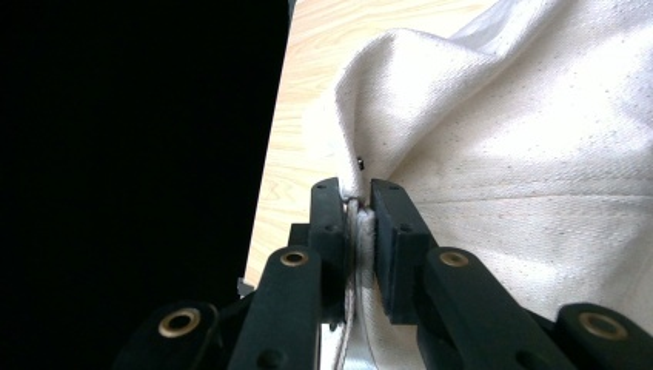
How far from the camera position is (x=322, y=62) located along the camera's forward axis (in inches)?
20.38

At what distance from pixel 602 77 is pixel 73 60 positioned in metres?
1.112

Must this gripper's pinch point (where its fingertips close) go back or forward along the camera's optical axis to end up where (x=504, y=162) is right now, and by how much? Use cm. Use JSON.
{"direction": "forward", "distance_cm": 5.3}

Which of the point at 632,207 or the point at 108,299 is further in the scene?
the point at 108,299

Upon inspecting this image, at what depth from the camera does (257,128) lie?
1.247 meters

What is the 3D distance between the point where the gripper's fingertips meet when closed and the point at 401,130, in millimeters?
48

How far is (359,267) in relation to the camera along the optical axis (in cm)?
9.5

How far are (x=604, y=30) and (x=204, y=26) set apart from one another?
1184 mm

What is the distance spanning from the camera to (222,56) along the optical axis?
1.152 metres

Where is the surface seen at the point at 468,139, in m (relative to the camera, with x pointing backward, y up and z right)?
(-0.170, 0.023, 0.073)

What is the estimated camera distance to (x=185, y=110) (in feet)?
3.505

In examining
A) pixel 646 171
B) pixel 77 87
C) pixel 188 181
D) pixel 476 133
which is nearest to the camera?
pixel 646 171

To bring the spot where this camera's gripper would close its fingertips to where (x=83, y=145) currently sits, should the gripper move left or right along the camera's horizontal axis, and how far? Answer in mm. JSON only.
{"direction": "left", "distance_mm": 660}

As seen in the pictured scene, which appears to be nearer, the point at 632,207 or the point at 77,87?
the point at 632,207

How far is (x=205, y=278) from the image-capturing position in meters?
1.114

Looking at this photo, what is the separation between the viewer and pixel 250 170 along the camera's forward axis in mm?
1222

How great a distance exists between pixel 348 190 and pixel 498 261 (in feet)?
0.362

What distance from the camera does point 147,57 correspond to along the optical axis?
995mm

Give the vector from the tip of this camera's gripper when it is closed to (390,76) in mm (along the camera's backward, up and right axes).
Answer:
(-18, 49, 16)

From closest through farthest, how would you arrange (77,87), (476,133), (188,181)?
(476,133), (77,87), (188,181)

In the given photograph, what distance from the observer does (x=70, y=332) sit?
87.0cm

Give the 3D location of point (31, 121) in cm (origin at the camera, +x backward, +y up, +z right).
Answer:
(-82.6, 15.8, -73.1)

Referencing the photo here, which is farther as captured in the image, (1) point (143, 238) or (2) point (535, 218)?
(1) point (143, 238)

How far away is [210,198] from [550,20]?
108.8cm

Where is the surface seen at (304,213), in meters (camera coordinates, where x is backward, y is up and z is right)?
(-0.504, -0.043, -0.033)

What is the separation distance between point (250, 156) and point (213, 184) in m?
0.173

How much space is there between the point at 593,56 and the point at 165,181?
3.511ft
